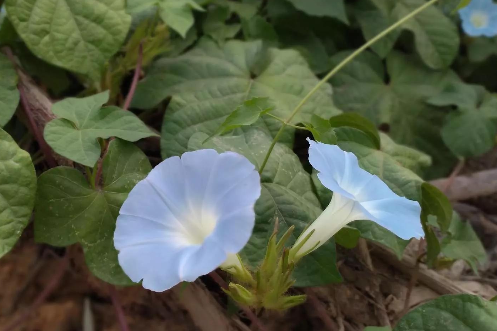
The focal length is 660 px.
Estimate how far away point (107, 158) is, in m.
0.242
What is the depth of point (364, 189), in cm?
21.1
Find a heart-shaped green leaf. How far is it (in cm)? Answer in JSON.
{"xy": [227, 88], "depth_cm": 28.8}
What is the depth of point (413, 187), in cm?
24.5
